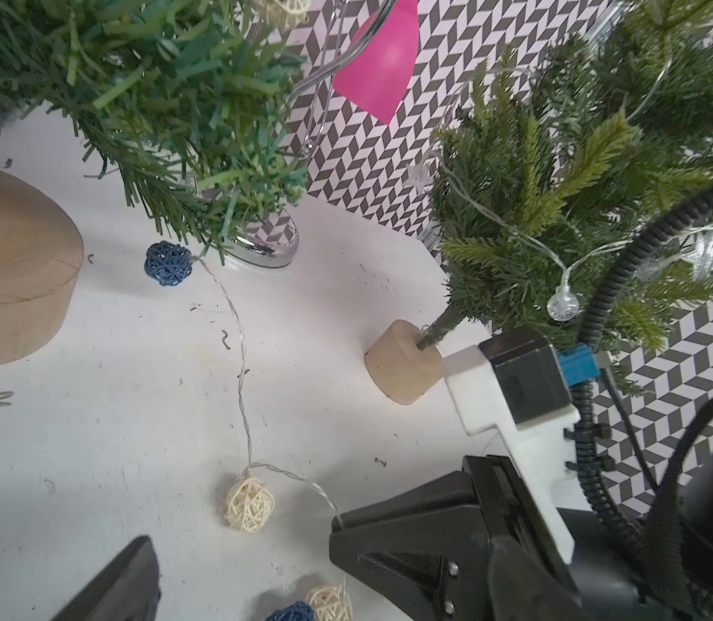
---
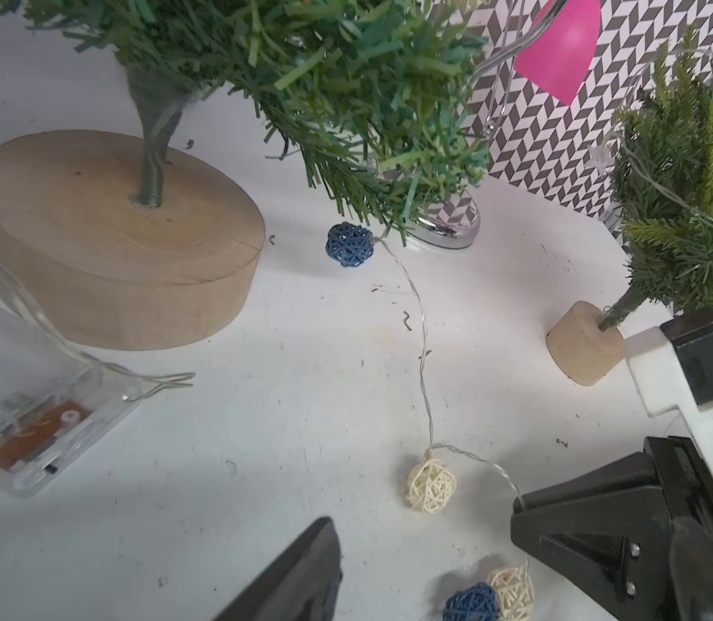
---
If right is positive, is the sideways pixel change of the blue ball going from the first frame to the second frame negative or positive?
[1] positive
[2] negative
1
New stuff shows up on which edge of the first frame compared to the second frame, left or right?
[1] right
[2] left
1
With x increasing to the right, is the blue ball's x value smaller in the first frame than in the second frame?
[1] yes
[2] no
1
